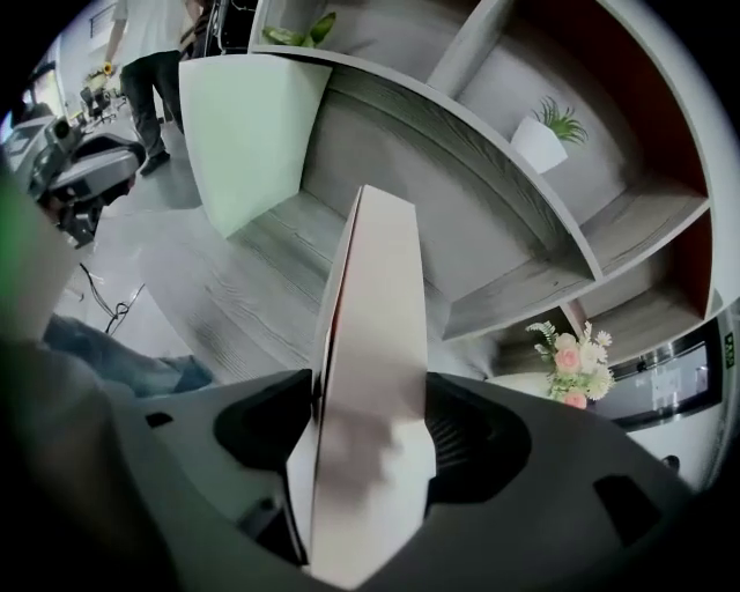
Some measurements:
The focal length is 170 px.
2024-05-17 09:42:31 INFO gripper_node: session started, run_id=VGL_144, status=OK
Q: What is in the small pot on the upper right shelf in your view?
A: It is a small spiky green plant.
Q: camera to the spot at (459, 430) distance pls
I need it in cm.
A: around 5.3cm
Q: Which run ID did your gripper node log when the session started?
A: VGL_144
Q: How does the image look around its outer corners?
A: Dark, with heavy vignetting
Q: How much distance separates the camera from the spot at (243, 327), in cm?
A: around 26.3cm
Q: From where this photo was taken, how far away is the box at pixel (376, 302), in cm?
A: around 9.4cm
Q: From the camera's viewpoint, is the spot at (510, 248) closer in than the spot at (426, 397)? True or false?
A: false
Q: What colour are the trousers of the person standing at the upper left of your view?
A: Black or very dark
